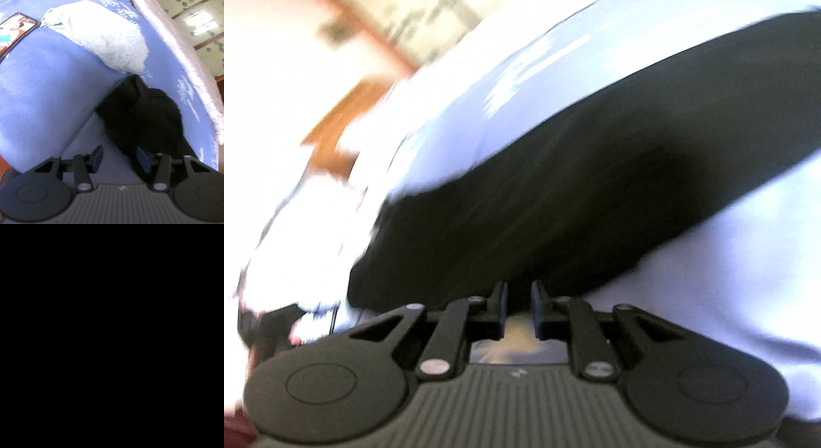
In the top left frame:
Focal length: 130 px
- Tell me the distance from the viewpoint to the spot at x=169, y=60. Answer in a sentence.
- The spot at x=169, y=60 is at a depth of 56.5 cm.
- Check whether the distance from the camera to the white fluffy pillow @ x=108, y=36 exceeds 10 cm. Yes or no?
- yes
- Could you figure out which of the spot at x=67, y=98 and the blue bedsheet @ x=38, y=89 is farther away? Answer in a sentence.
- Between the blue bedsheet @ x=38, y=89 and the spot at x=67, y=98, the one that lies farther from the camera is the spot at x=67, y=98.
